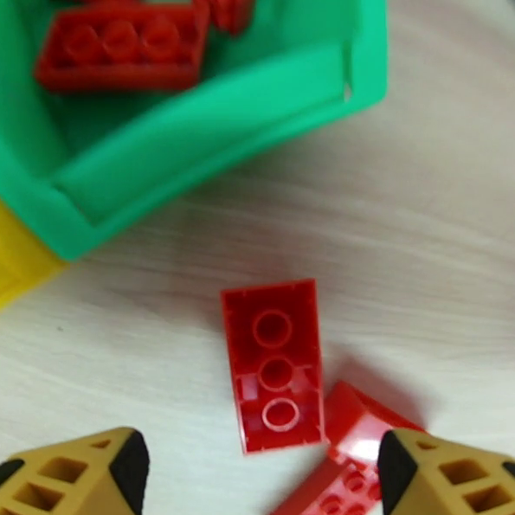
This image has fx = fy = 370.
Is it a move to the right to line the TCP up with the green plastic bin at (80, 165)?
No
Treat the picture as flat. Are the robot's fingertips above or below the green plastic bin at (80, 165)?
Below.
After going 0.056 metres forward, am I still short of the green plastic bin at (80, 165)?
No
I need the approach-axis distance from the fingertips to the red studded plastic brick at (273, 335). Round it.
Approximately 4 centimetres.
